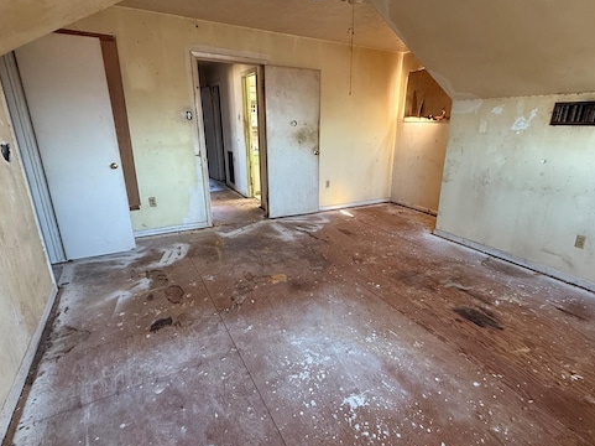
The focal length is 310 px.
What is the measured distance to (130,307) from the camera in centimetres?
236

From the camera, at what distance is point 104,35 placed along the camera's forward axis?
10.5ft

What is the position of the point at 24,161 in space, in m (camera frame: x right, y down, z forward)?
(-2.26, -0.51, 2.76)

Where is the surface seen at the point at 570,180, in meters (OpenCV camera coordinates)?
(2.34, -0.36, 2.51)

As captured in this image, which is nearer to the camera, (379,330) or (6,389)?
(6,389)

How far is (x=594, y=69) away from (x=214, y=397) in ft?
11.0

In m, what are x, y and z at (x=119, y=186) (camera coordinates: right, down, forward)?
(-1.72, -0.35, 3.16)

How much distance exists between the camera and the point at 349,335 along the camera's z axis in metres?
1.99

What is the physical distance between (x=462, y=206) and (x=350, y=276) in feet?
5.57

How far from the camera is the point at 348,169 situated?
4.92m

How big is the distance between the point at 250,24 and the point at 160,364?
3.58 m

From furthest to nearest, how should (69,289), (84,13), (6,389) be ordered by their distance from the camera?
(69,289) > (84,13) > (6,389)

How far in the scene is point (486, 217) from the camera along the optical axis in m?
3.19

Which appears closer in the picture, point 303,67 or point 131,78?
point 131,78

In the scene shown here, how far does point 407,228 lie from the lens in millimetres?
4028

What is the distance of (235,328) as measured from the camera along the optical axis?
209 cm

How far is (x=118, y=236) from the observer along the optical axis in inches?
129

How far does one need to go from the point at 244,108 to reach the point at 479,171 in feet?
12.1

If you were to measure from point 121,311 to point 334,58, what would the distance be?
4.02 metres

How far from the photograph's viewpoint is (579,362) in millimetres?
1698

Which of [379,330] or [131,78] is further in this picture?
[131,78]

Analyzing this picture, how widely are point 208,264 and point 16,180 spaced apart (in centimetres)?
149

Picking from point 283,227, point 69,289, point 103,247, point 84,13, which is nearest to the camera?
point 84,13
